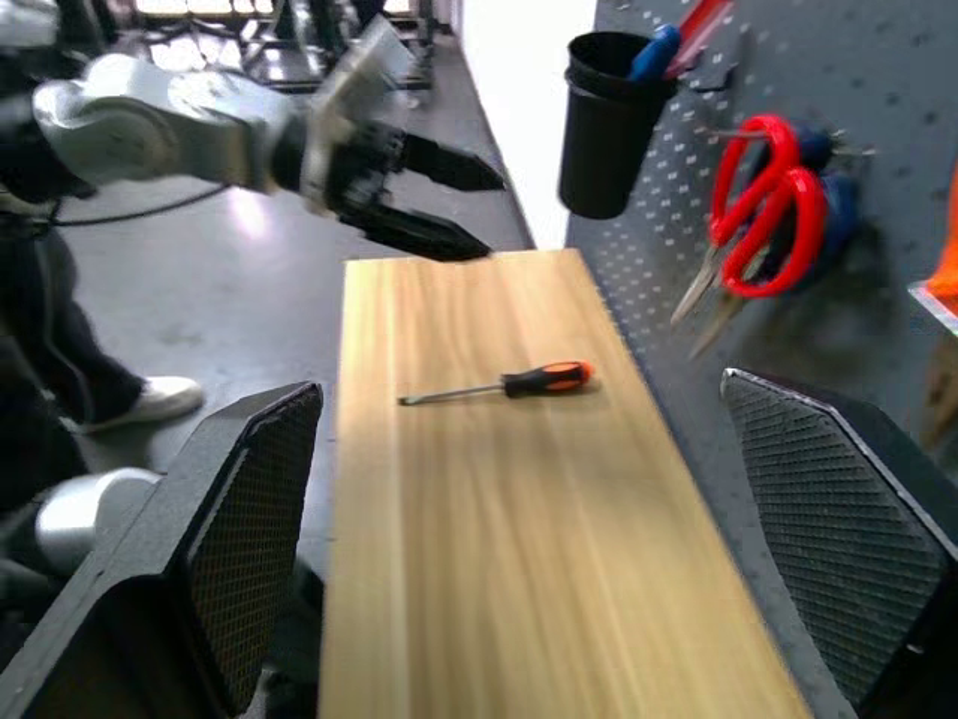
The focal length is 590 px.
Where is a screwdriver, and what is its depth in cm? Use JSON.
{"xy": [560, 375], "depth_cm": 54.9}
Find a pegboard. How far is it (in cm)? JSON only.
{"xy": [859, 68], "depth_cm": 27.6}
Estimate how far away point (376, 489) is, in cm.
47.2
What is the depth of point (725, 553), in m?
0.431
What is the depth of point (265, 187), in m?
0.379
